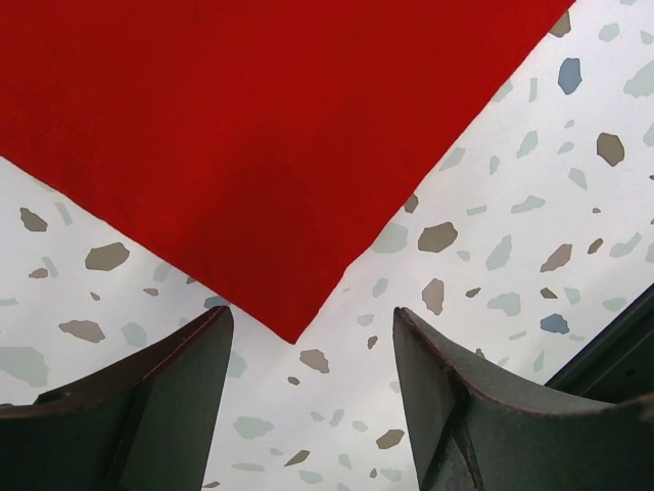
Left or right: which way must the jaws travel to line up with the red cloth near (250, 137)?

Left, I think.

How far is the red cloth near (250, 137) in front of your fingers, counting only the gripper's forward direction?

Around 7.3 centimeters to go.

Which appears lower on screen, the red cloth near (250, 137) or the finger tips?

The finger tips are lower in the shot.

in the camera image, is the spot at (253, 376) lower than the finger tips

Yes.

